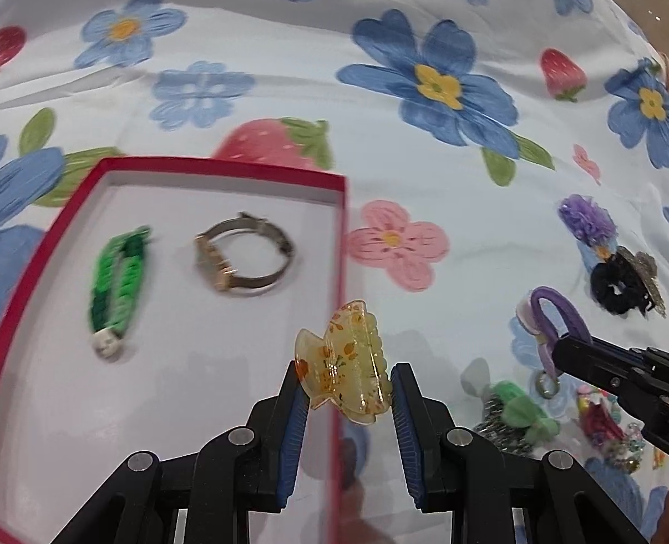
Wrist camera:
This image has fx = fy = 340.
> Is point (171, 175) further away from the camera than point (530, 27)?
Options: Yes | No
No
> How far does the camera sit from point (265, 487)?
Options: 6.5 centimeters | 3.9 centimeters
6.5 centimeters
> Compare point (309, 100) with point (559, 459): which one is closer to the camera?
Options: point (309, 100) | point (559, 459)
point (559, 459)
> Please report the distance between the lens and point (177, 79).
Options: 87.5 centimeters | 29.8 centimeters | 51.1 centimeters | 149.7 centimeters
29.8 centimeters
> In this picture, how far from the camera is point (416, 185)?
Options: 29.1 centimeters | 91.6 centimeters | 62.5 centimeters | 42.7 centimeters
29.1 centimeters
